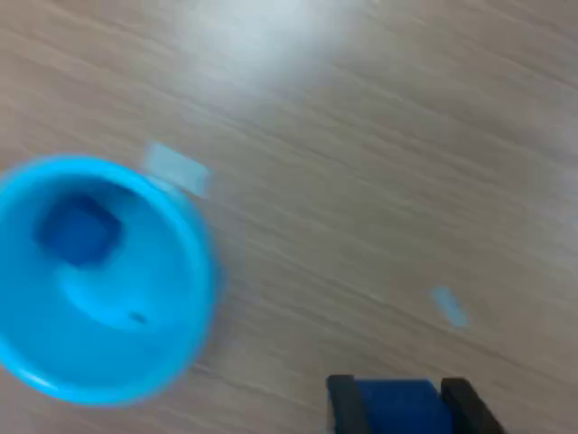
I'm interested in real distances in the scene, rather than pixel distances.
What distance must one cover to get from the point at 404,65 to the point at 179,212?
0.465 ft

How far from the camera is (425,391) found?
5.98 inches

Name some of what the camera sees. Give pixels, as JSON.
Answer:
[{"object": "blue cube", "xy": [397, 410]}]

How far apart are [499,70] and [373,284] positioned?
12.8cm

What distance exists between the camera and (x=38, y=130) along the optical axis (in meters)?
0.292

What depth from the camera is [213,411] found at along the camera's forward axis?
0.309 m

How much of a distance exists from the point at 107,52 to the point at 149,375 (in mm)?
165

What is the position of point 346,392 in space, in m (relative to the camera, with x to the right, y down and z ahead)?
(0.015, 0.046, 0.147)

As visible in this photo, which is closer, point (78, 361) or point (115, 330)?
point (78, 361)

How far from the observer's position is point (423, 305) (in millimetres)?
299

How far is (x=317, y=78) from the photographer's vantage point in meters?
0.286

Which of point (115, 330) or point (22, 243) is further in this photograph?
point (115, 330)

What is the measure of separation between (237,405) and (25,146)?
18.0cm

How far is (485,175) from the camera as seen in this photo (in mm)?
289

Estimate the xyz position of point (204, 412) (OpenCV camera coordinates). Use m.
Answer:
(-0.046, 0.108, 0.309)

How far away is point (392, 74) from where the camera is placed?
0.933 feet

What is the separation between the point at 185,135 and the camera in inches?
11.45
